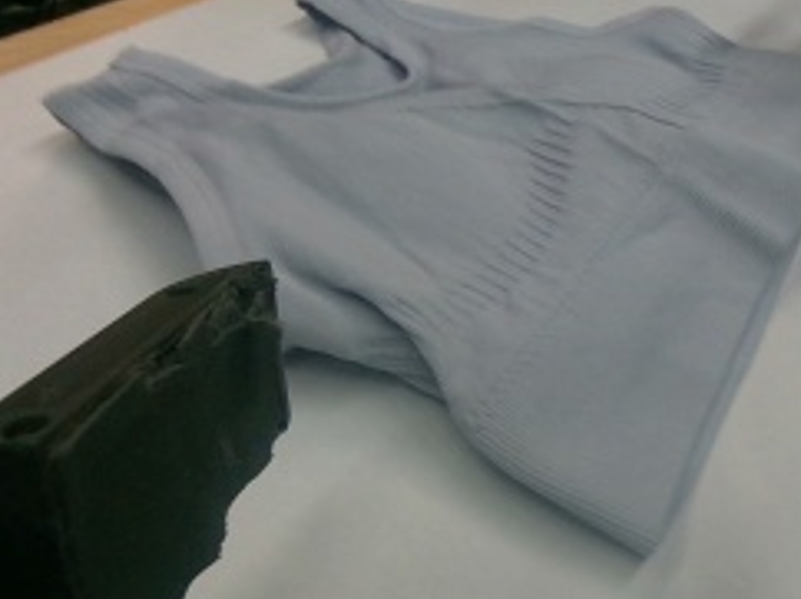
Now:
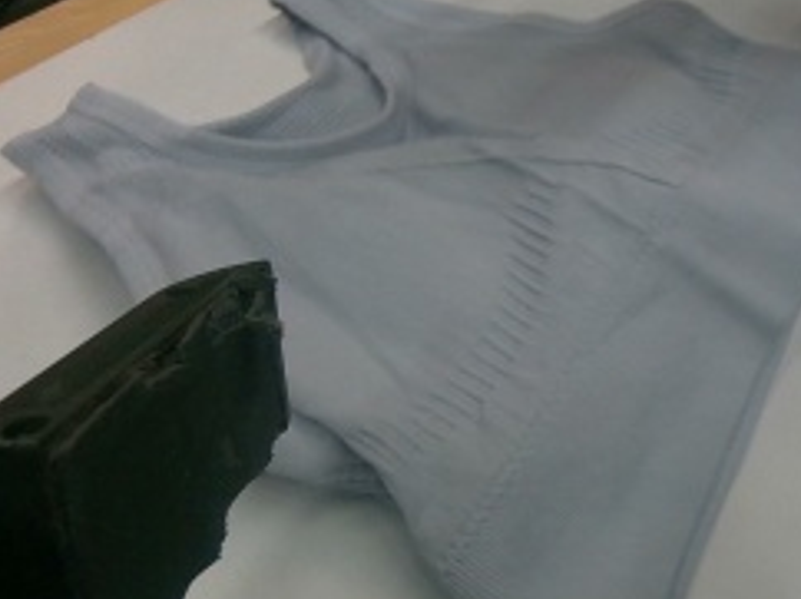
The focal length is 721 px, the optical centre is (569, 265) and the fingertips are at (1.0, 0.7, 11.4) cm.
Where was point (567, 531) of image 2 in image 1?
[590, 401]
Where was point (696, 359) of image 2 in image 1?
[706, 270]
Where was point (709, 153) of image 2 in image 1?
[709, 118]
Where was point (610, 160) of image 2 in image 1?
[622, 104]
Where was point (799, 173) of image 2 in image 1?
[791, 142]
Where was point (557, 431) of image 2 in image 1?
[579, 318]
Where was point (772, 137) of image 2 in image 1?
[765, 114]
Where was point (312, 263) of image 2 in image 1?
[347, 176]
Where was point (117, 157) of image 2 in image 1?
[157, 102]
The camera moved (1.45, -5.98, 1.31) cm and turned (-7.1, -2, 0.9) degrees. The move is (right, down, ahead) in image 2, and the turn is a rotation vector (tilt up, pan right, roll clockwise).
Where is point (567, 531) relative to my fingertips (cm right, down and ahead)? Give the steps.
Same point in image 1: (590, 401)
Lens distortion: small
With the camera's turn undone = (590, 401) rotated by (7.1, 2, -0.9) degrees = (616, 310)
Parallax in y = 310 - 531 = -221 px
Pixels from centre = 310 - 265 = 45 px
Depth = (focal length × move down - pixels from centre × move ahead) / parallax = (721 × (-5.98) - 45 × 1.31) / (-221) = (-4311.58 - 58.95) / (-221) = -4370.53 / (-221) = 19.8 cm
Right of the camera = (x - centre x) × depth / focal length = (567 - 569) × 19.8 / 721 = -0.1 cm
Down from the camera = (y - centre y) × depth / focal length = (531 - 265) × 19.8 / 721 = 7.3 cm
From the fingertips = (right, down, depth) - fingertips = (-0.1, 7.3, 19.8) - (1.0, 0.7, 11.4) = (-1.1, 6.6, 8.4) cm
Would closing now pinch that exact spot? no
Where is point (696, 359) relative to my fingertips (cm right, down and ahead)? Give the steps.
Same point in image 1: (706, 270)
Lens distortion: small
With the camera's turn undone = (706, 270) rotated by (7.1, 2, -0.9) degrees = (733, 178)
Parallax in y = 178 - 359 = -181 px
Pixels from centre = 178 - 265 = -87 px
Depth = (focal length × move down - pixels from centre × move ahead) / parallax = (721 × (-5.98) - (-87) × 1.31) / (-181) = (-4311.58 - (-113.97)) / (-181) = -4197.61 / (-181) = 23.2 cm
Right of the camera = (x - centre x) × depth / focal length = (696 - 569) × 23.2 / 721 = 4.1 cm
Down from the camera = (y - centre y) × depth / focal length = (359 - 265) × 23.2 / 721 = 3.0 cm
From the fingertips = (right, down, depth) - fingertips = (4.1, 3.0, 23.2) - (1.0, 0.7, 11.4) = (3.1, 2.3, 11.8) cm
Would closing now pinch that exact spot? no
